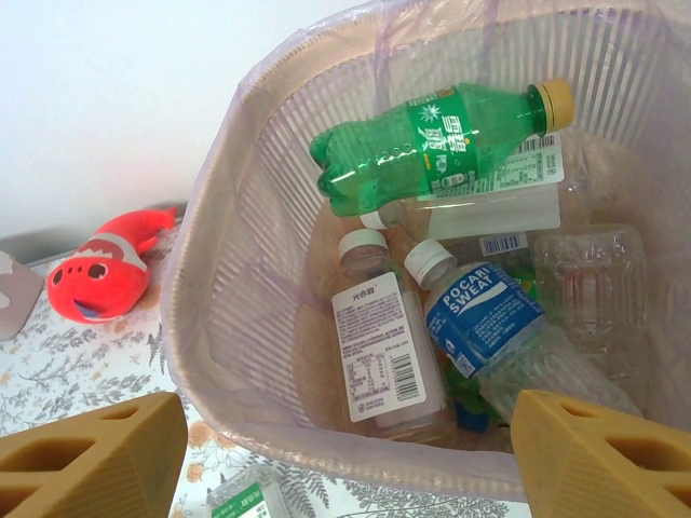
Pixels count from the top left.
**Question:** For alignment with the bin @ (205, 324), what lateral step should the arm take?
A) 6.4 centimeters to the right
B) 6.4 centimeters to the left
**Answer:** B)

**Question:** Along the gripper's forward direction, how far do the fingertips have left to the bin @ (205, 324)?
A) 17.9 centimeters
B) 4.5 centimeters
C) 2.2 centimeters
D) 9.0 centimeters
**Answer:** D)

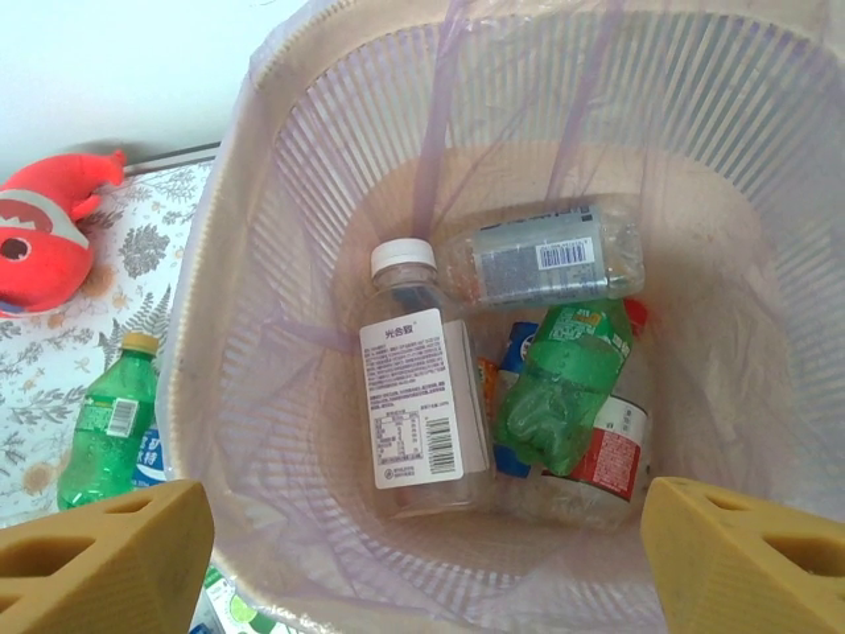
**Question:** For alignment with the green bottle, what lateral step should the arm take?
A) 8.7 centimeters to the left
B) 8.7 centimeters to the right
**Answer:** B)

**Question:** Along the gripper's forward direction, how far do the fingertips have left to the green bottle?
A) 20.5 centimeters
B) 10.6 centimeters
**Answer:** A)

